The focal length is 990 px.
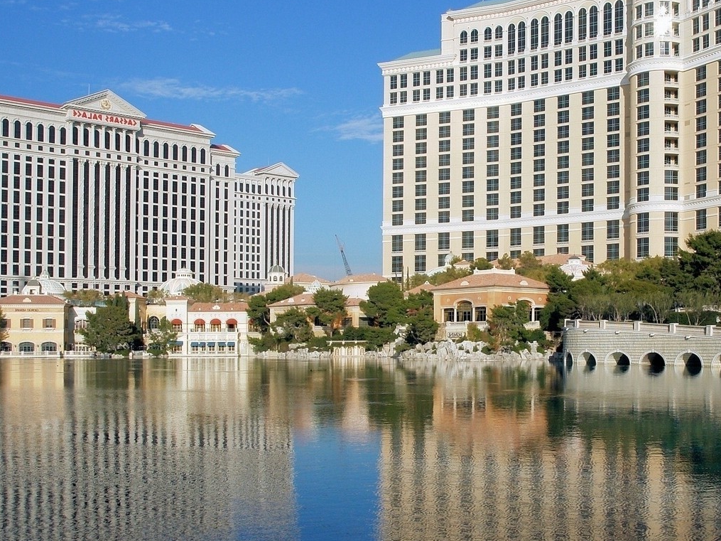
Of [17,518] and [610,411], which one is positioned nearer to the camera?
[17,518]

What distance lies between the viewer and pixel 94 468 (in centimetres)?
3154

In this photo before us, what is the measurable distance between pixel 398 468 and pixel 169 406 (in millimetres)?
24482

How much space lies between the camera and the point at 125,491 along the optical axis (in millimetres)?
27490

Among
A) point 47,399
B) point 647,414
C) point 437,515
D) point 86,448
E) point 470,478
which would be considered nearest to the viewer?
point 437,515

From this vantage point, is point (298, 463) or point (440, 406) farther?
point (440, 406)

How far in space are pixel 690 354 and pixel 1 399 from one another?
49032 millimetres

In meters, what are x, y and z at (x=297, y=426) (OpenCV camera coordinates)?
(-2.57, 6.55, 42.49)

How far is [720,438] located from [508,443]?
8.08 metres

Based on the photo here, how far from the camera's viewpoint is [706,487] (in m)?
26.3

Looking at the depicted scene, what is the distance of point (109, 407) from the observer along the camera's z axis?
5199 cm

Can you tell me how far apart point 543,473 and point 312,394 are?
32413 millimetres

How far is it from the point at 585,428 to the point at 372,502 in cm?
1721

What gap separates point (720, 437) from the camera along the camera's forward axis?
119 feet

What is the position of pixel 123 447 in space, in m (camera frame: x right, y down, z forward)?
(-8.28, 6.23, 36.28)

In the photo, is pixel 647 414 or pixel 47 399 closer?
pixel 647 414

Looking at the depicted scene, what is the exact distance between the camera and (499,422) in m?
42.8

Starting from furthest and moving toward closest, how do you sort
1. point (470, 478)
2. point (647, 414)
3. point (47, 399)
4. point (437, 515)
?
point (47, 399) → point (647, 414) → point (470, 478) → point (437, 515)

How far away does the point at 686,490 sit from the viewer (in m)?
25.9

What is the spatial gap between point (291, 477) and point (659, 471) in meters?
10.9

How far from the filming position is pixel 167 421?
147 feet

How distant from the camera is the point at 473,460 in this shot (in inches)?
1255

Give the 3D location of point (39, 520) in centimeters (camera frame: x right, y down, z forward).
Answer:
(-744, 583, 2433)
